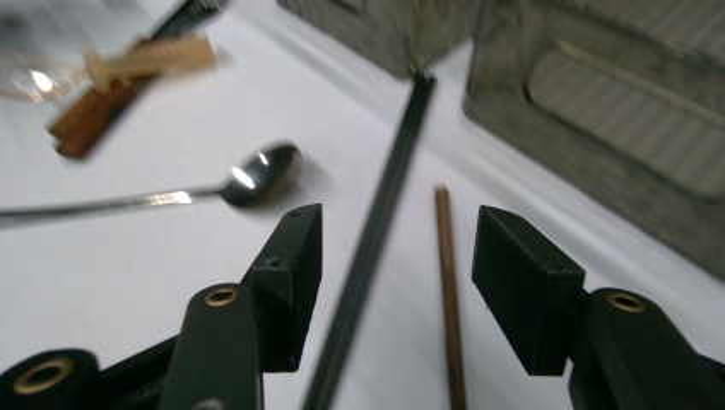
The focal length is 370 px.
Input: Quick one: the surface at (486,210) nearer the lens than the surface at (457,366)?
Output: Yep
Input: Quick one: the surface at (168,84) nearer the lens than the surface at (356,279)?
Output: Nope
Input: Quick one: the surface at (448,152) nearer the lens than the surface at (353,369)?
Output: Nope
Input: How far does the surface at (465,287) lie from the point of view of this shot? Use inches. Just the number.
Output: 6.2
Input: How long would a straight line from the surface at (168,84) to the surface at (465,287) be? Use inches. Just the number.
Output: 9.2
Input: The surface at (457,366) to the surface at (448,152), how far? Use inches. Just the number.
Output: 4.2
